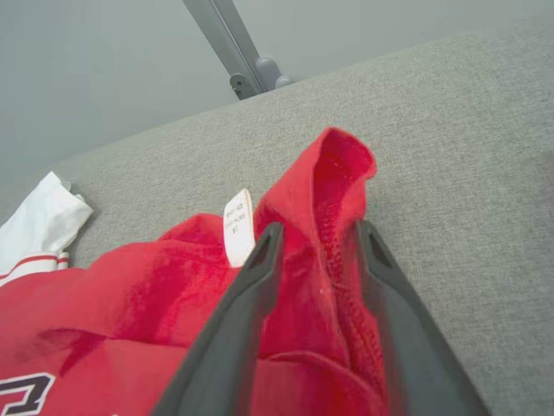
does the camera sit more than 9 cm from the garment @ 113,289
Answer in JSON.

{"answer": true}

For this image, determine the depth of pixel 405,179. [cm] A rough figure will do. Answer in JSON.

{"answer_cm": 16}

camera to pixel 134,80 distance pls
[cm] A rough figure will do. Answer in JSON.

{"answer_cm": 60}

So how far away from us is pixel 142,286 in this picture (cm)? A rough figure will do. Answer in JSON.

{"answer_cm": 16}

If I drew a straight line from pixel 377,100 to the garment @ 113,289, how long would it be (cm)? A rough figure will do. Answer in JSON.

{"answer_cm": 21}

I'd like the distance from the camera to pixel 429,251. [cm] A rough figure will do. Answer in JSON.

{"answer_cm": 13}

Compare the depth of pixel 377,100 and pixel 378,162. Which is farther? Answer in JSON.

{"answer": "pixel 377,100"}

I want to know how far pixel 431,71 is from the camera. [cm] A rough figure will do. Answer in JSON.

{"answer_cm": 20}

